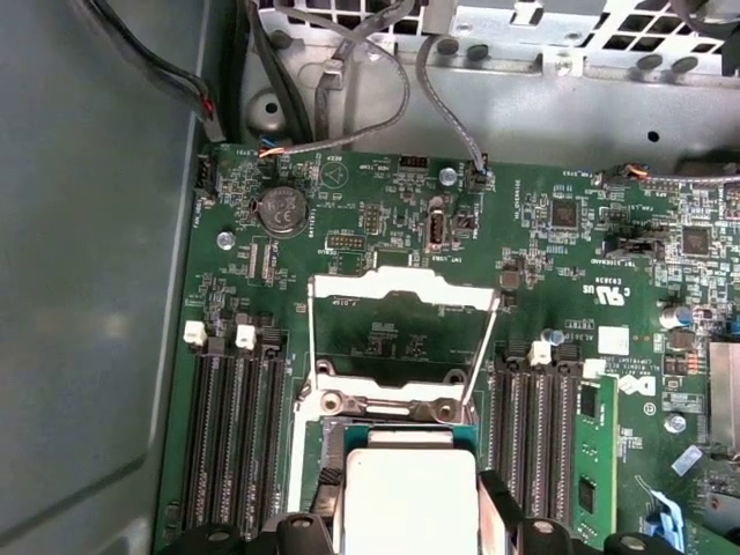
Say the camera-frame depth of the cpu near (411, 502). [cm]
The cpu near (411, 502) sits about 14.2 cm away.

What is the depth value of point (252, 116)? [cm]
22.0 cm or so.

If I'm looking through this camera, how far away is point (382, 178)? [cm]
Point (382, 178) sits about 20.2 cm away.

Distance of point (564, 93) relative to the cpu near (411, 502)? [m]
It comes to 0.198 m.

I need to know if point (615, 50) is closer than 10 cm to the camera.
No.

